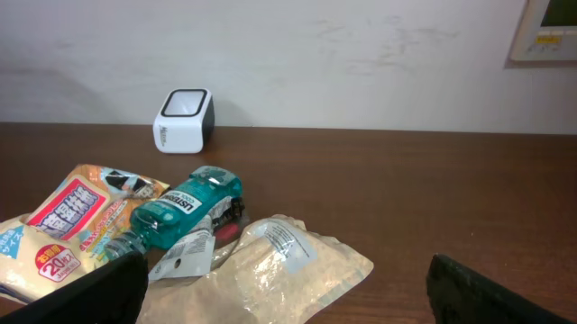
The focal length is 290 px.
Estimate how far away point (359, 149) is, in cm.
53.6
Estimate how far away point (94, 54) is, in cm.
60.3
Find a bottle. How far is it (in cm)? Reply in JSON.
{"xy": [165, 217], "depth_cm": 32.3}
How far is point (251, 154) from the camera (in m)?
0.53
